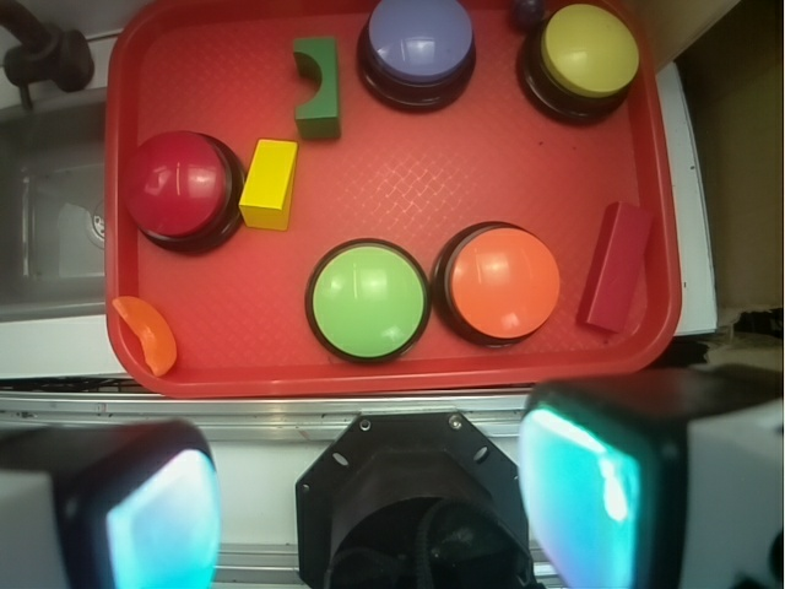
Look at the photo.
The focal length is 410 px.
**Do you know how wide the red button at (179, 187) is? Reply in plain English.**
A gripper closing on the red button at (179, 187) needs an opening of about 8.7 centimeters.

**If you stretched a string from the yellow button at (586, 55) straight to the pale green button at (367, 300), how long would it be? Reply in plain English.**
Measured in 3D, the distance from the yellow button at (586, 55) to the pale green button at (367, 300) is 26.0 centimeters.

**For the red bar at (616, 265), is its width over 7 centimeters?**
no

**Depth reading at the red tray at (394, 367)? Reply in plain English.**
The range from the camera to the red tray at (394, 367) is 32.0 centimeters.

